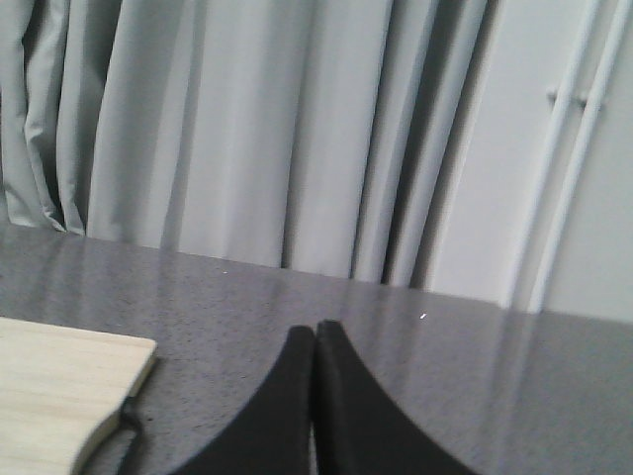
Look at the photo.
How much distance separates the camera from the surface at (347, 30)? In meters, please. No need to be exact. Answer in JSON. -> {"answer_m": 0.70}
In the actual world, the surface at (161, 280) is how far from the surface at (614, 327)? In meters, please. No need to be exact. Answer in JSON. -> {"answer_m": 0.70}
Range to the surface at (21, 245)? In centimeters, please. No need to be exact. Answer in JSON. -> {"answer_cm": 63}
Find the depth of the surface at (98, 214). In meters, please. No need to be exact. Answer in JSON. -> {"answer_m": 0.72}
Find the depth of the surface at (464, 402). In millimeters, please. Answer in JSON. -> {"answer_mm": 455}
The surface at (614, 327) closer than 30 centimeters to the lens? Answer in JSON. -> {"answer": false}
